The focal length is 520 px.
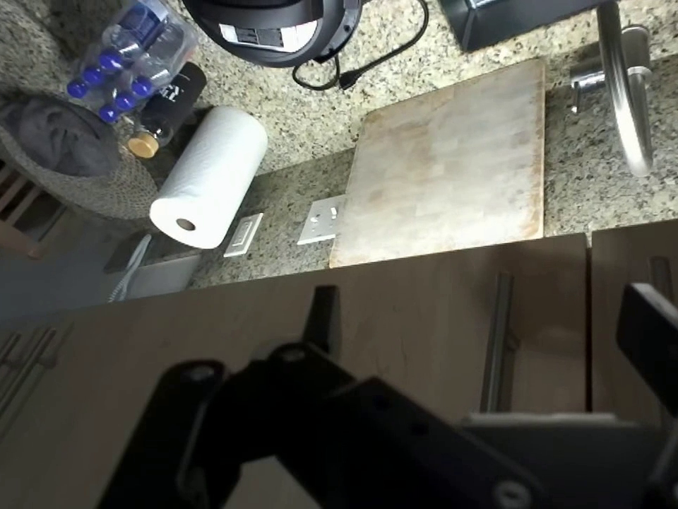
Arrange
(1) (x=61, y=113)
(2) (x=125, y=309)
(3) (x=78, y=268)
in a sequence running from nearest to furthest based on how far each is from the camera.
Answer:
(2) (x=125, y=309)
(1) (x=61, y=113)
(3) (x=78, y=268)

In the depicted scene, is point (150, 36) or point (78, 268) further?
point (78, 268)

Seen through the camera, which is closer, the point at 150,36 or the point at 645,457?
the point at 645,457

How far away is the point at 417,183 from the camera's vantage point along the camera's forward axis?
2.954ft

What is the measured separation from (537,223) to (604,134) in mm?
217

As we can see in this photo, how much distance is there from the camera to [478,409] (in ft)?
1.062

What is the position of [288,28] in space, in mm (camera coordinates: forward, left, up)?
(676, 64, 291)

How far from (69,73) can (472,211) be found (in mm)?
826

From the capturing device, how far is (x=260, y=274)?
3.605 ft

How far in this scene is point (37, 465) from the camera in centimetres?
57.2

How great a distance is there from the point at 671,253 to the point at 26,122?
4.009 feet

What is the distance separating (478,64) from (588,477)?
3.158ft

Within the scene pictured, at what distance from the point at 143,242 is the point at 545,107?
1.116 meters

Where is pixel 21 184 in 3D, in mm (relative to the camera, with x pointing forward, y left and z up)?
(1692, 969, 214)

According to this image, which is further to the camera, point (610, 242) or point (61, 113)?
point (61, 113)

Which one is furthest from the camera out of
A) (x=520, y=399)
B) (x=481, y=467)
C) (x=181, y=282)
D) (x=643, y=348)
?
(x=181, y=282)

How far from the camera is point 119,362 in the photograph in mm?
606

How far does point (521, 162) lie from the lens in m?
0.789

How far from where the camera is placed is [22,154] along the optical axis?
1.363 m

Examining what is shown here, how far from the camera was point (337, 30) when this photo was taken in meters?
0.726

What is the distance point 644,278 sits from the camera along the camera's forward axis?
12.23 inches

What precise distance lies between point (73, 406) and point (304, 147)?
0.781 meters

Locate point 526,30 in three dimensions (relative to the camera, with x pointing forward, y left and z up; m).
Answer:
(0.865, -0.322, 0.385)
